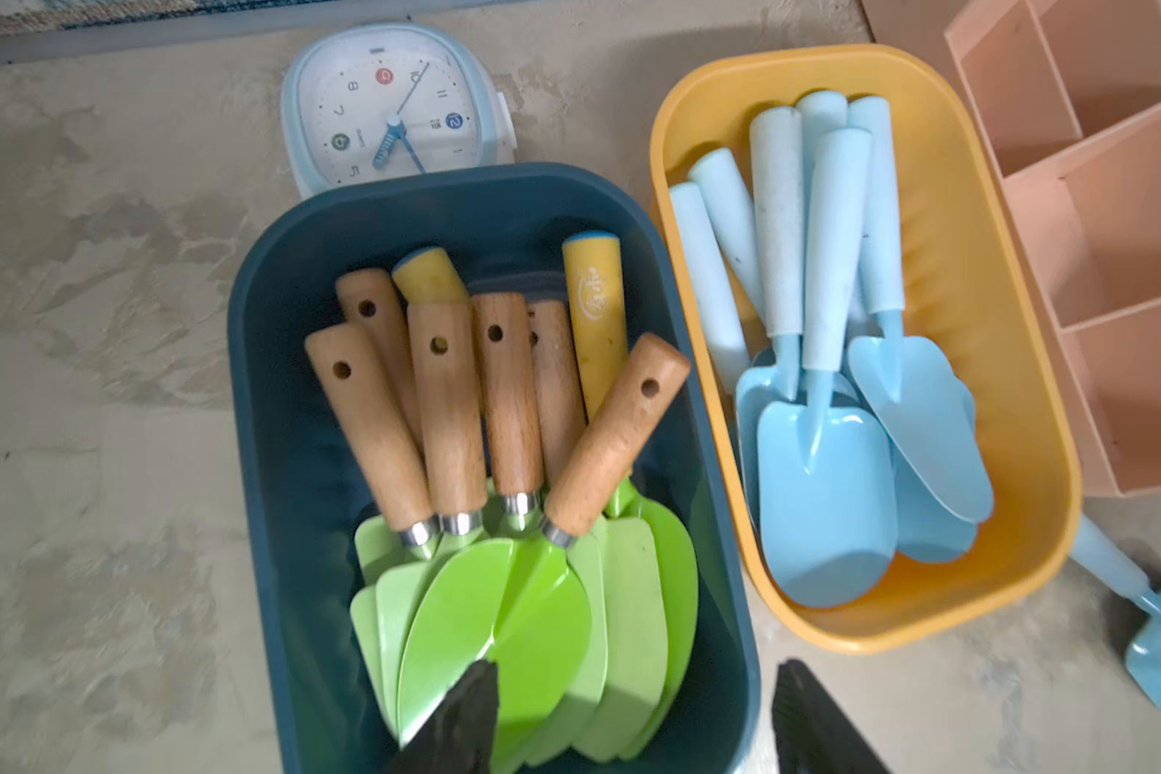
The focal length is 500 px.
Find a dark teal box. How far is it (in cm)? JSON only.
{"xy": [264, 402], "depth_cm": 17.5}
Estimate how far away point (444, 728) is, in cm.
7.4
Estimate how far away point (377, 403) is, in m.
0.193
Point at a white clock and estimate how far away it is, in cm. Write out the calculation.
Location: (395, 103)
Endpoints: (283, 121), (493, 84)
Size in the image = sqrt((493 - 283)**2 + (121 - 84)**2) = 213 px
Actual size ~ 9.2 cm
Distance = focal length * actual size / size in the image = 500 * 9.2 / 213 = 21.6 cm
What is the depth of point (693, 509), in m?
0.216
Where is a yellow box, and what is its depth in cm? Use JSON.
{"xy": [1023, 402], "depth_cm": 23.7}
